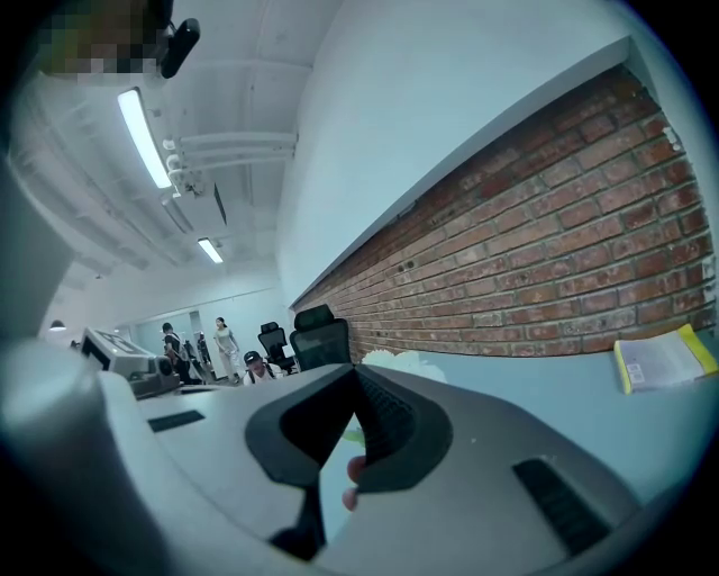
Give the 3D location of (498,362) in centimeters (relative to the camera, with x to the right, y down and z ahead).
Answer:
(48.5, 27.7, 45.4)

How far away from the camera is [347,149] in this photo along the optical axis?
759 mm

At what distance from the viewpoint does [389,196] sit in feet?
2.019

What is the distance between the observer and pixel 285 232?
2620mm

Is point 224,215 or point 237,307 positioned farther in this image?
point 237,307

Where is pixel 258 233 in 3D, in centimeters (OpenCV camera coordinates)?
(-223.7, -111.6, 345.7)

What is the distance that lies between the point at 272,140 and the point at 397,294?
6.013 ft

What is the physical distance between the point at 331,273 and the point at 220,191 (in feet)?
7.434

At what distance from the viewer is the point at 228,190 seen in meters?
2.026

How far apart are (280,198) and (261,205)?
375mm

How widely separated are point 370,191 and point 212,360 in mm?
5107

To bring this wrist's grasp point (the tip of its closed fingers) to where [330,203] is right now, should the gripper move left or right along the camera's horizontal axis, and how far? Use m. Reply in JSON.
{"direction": "left", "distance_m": 0.169}

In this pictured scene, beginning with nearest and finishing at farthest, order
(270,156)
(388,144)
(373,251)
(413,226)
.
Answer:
(388,144)
(413,226)
(373,251)
(270,156)

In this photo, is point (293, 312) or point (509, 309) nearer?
point (509, 309)

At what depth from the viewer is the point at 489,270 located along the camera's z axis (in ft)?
1.583

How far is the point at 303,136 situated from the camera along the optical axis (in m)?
1.233

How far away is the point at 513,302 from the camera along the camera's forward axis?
425mm

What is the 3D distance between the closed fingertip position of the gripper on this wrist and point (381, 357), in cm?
15.4

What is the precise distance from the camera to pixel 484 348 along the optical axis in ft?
1.740

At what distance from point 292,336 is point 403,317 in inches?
39.16

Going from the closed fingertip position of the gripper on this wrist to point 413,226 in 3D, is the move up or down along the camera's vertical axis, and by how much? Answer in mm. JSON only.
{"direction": "up", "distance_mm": 302}

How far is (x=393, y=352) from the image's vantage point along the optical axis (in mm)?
1033

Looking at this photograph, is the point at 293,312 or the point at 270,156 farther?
the point at 293,312

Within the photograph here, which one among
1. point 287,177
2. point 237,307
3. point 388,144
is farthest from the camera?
point 237,307

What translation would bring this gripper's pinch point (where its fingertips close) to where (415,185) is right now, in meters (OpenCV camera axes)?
(0.201, -0.383, 0.405)

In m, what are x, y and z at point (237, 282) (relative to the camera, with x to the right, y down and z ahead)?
(-3.216, 0.008, 3.999)

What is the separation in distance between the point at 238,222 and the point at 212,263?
2.029m
